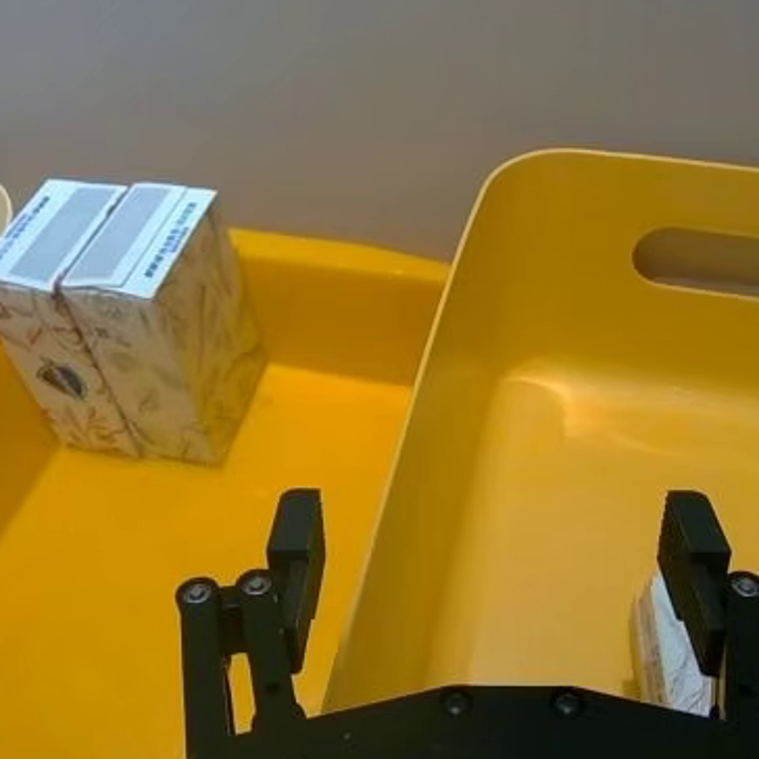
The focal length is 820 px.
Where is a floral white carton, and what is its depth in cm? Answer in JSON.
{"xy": [155, 290], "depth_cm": 27.3}
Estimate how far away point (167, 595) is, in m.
0.309
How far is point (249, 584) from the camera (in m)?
0.148
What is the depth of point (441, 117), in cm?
31.9
